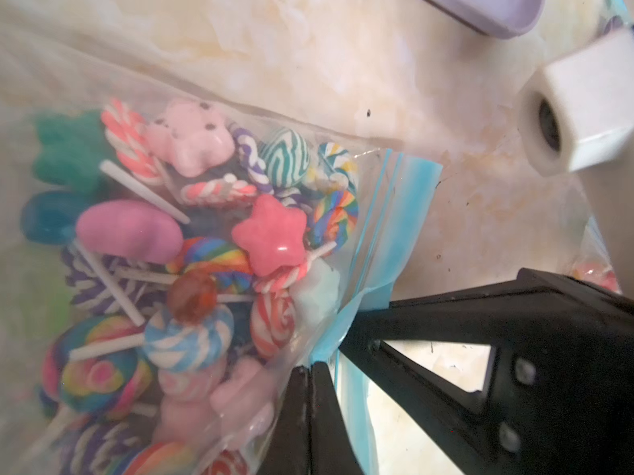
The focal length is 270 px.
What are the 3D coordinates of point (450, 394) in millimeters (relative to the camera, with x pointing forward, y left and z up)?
(112, -53, -58)

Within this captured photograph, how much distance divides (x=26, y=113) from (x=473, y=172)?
0.645 feet

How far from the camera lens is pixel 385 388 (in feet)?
0.379

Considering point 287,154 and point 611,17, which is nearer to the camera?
point 287,154

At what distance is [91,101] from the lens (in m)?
0.076

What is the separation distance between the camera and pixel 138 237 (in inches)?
2.96

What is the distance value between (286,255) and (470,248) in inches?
4.99

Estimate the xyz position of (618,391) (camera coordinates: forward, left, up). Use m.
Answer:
(0.075, -0.079, -0.038)

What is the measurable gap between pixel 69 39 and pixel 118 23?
0.56 inches

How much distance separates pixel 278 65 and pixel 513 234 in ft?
0.592

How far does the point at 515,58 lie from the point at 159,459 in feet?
0.847

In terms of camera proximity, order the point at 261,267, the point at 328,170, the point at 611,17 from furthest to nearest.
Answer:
the point at 611,17
the point at 328,170
the point at 261,267

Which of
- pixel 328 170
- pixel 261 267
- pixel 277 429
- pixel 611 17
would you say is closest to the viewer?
pixel 277 429

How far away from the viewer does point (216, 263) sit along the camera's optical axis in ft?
0.274

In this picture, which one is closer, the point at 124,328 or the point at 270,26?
the point at 124,328

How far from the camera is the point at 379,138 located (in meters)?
0.128

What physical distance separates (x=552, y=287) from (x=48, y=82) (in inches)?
6.90

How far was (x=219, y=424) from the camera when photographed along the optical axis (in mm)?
81

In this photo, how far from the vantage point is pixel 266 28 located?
9.9cm

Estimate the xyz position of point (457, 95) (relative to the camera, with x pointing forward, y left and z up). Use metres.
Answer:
(0.152, -0.077, 0.074)

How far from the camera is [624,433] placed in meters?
0.076

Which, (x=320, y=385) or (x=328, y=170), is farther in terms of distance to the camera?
(x=328, y=170)

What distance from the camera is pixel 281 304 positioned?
9.3 centimetres
